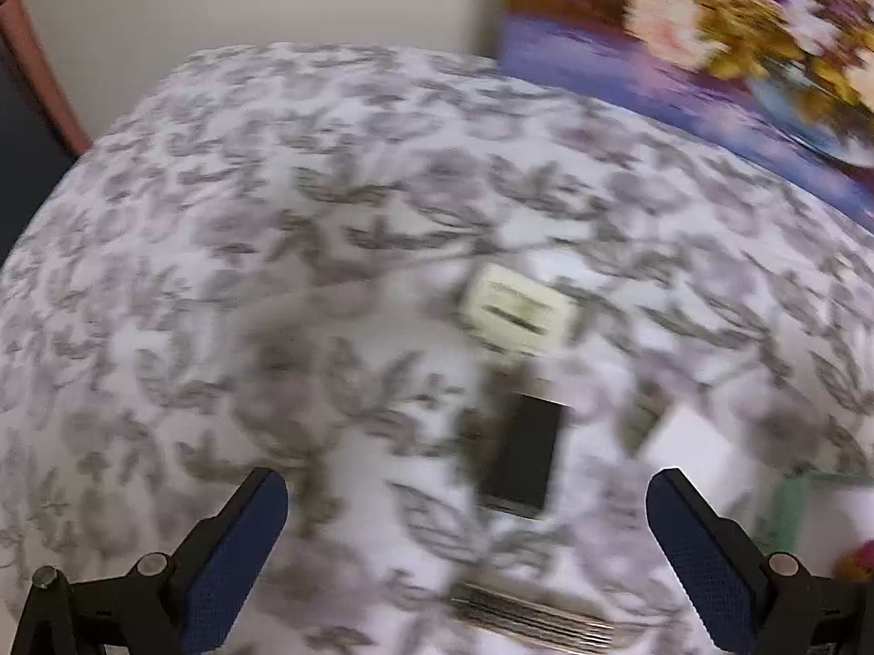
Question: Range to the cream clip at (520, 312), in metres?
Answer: 0.231 metres.

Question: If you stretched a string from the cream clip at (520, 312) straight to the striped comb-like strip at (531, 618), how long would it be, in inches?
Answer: 6.1 inches.

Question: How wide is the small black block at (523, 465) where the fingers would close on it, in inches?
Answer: 1.0 inches.

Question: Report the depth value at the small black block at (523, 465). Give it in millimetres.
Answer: 183 millimetres.

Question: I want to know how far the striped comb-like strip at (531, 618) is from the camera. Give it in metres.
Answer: 0.174 metres.

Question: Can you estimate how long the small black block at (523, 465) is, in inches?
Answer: 2.1 inches.

